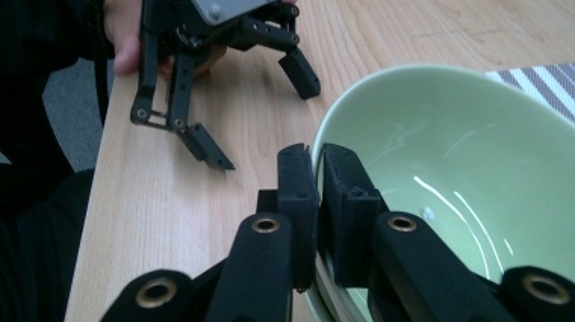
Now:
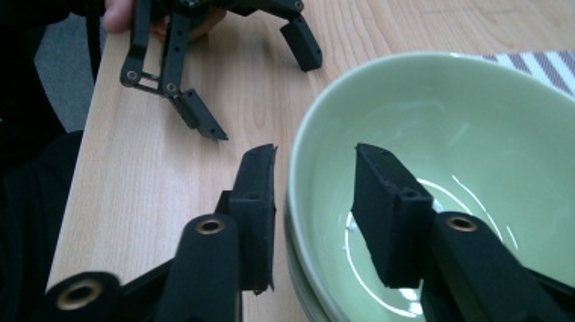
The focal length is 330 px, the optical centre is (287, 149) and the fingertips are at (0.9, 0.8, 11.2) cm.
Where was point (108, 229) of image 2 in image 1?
[121, 263]
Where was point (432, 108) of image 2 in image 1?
[427, 121]
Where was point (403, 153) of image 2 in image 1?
[402, 165]
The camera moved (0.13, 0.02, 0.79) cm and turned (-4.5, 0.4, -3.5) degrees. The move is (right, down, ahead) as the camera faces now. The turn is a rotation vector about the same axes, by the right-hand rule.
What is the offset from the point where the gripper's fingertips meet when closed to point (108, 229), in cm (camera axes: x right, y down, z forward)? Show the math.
Match in image 1: (121, 263)
Lens distortion: small
Corrected for the turn = (121, 263) rotated by (4.5, -0.4, 3.5) degrees = (116, 225)
Parallax in x = 116 − 108 = 8 px, too small to triangulate
Depth ≈ 20.0 cm
Right of the camera ≈ -11.0 cm
Down from the camera ≈ 4.9 cm
Offset = (right, down, depth) − fingertips = (-11.0, 4.9, 20.0) − (0.9, 0.8, 11.2) = (-11.9, 4.1, 8.8) cm
Between the fingers? no
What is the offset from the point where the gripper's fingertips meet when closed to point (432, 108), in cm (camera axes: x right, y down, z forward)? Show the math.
Match in image 1: (427, 121)
Lens distortion: small
Corrected for the turn = (427, 121) rotated by (4.5, -0.4, 3.5) degrees = (428, 103)
Parallax in y = 103 − 108 = -5 px, too small to triangulate
Depth ≈ 16.7 cm
Right of the camera = (x − centre x) × depth ÷ focal length = (432 − 287) × 16.7 ÷ 330 = 7.3 cm
Down from the camera = (y − centre y) × depth ÷ focal length = (108 − 149) × 16.7 ÷ 330 = -2.1 cm
Offset = (right, down, depth) − fingertips = (7.3, -2.1, 16.7) − (0.9, 0.8, 11.2) = (6.4, -2.9, 5.5) cm
Between the fingers? no
